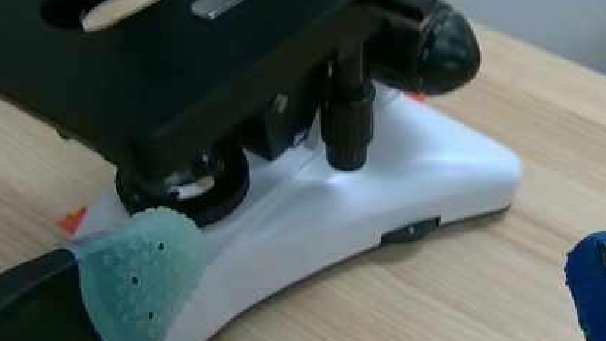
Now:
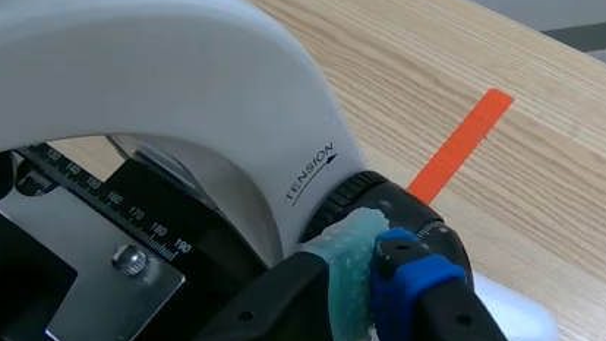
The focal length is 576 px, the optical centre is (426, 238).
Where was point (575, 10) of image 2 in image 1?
hidden
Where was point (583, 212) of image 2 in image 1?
[526, 126]
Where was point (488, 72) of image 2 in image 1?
hidden
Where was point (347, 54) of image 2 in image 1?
hidden
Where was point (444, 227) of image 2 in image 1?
[462, 16]
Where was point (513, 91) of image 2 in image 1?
hidden
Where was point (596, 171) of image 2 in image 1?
[533, 103]
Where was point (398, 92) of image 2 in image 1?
hidden
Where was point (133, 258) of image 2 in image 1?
out of view
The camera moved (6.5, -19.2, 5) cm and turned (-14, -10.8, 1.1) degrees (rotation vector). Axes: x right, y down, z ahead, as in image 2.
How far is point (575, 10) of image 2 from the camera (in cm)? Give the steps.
In image 1: hidden, so can't triangulate
Estimated depth: about 131.7 cm
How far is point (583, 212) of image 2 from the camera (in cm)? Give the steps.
In image 1: (526, 126)
Lens distortion: small
Corrected for the turn = (526, 126) rotated by (14, 10.8, -1.1) degrees = (654, -46)
Parallax in y = -46 - 212 = -258 px
Pixels from centre = -46 - 238 = -284 px
Depth = (focal length * move down - pixels from centre * move ahead) / parallax = (576 * (-19.2) - (-284) * 5) / (-258) = (-11059.2 - (-1420)) / (-258) = -9639.2 / (-258) = 37.4 cm
